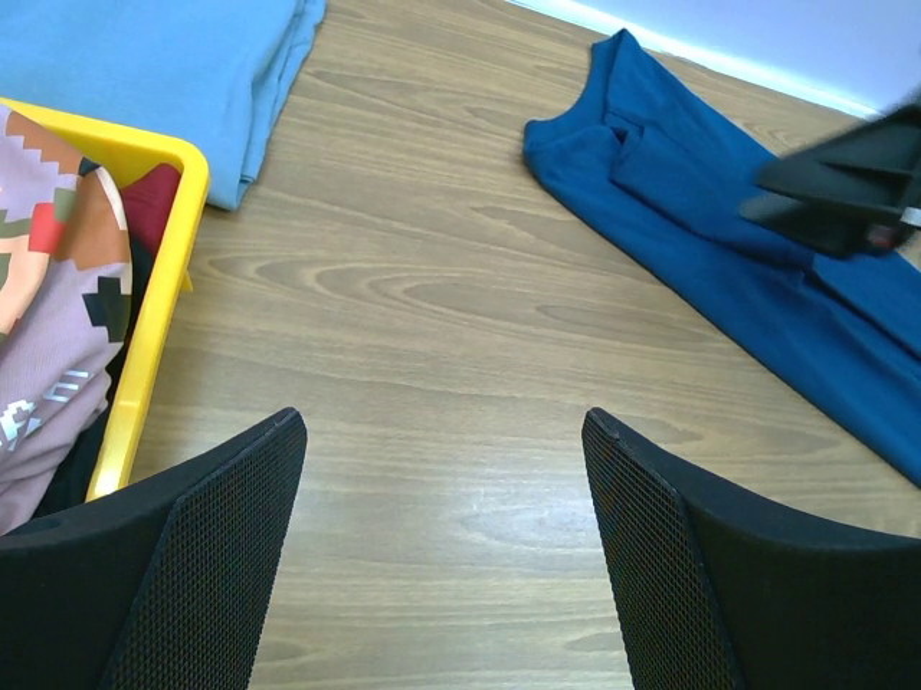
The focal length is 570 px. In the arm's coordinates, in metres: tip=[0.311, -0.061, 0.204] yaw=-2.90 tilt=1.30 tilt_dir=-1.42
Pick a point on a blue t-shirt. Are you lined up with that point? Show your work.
Blue t-shirt: pixel (641, 158)
Going straight down, the gripper lands at: (349, 513)
Error right in the image ≈ 0.212 m
Error up in the image ≈ 0.289 m
Image right, in the arm's axes = (cos(yaw), sin(yaw)) = (cos(-2.90), sin(-2.90)) = (-0.971, -0.239)
Image up, in the arm's axes = (-sin(yaw), cos(yaw)) = (0.239, -0.971)
Move = error right * image right + error up * image up = 0.212 * (-0.971, -0.239) + 0.289 * (0.239, -0.971) = (-0.137, -0.331) m
New position = tip + move = (0.311, -0.061) + (-0.137, -0.331) = (0.174, -0.392) m
Distance to move = sqrt((-0.137)^2 + (-0.331)^2) = 0.358 m
Lined up (within 0.02 m)? 0.358 >= 0.02, so no
